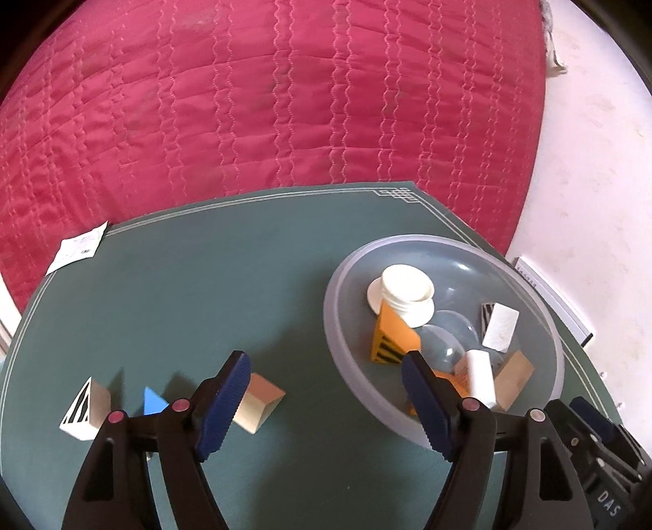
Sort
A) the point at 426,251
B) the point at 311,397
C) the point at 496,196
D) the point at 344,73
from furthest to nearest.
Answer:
the point at 496,196
the point at 344,73
the point at 426,251
the point at 311,397

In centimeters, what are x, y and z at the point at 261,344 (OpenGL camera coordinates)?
(-5.3, -4.7, -19.3)

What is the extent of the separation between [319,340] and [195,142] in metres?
0.38

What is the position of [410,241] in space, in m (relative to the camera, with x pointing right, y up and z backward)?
(0.087, 0.047, -0.251)

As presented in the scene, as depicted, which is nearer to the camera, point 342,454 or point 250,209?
point 342,454

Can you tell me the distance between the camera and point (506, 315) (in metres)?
0.19

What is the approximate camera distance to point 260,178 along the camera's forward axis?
0.41 metres

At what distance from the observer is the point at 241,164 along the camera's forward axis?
38.4 cm

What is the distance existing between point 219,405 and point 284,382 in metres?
0.10

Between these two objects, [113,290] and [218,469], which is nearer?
[218,469]

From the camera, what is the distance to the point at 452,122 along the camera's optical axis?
0.41m

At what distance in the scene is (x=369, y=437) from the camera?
141 mm

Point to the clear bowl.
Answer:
[444, 334]

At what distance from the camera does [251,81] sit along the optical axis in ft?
0.96

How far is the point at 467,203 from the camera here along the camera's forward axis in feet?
1.82

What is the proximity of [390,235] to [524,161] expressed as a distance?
0.62 m

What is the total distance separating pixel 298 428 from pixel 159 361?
0.13 m

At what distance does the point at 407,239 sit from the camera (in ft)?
0.82
